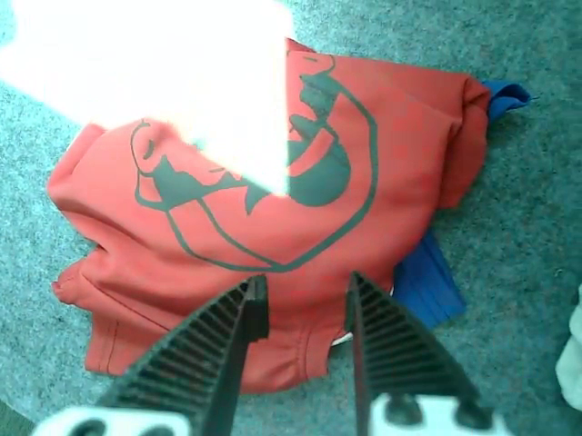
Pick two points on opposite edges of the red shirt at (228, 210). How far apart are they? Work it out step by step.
Real size: about 21.7 cm
Edges: (47, 185), (420, 238)
Apparent size = sqrt((420 - 47)^2 + (238 - 185)^2) = 377 px
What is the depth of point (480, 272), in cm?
24.4
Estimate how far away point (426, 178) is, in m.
0.202
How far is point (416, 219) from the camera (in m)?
0.203
